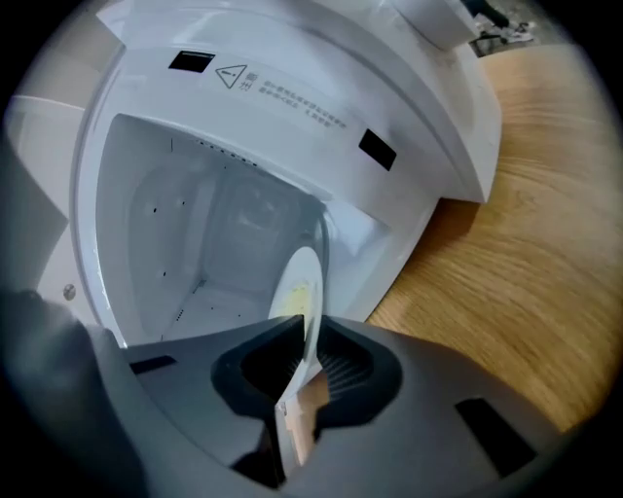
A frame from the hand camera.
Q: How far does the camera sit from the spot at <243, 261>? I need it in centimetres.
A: 31.7 centimetres
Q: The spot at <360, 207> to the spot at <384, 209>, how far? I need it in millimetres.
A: 16 millimetres
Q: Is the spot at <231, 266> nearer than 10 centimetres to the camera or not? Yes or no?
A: no
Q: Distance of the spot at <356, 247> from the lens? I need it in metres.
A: 0.113 metres
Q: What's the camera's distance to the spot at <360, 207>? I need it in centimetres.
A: 7.5 centimetres
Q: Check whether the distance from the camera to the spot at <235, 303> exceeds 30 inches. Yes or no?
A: no
